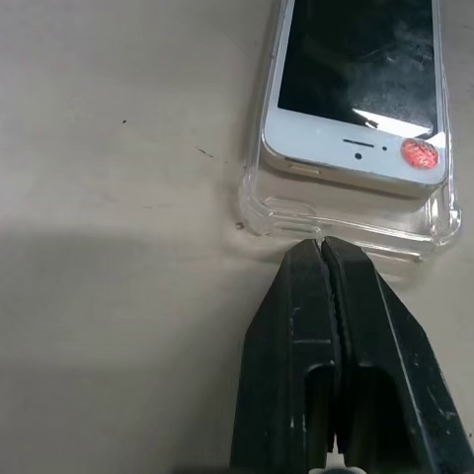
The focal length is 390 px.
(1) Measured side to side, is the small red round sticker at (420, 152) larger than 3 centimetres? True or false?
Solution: false
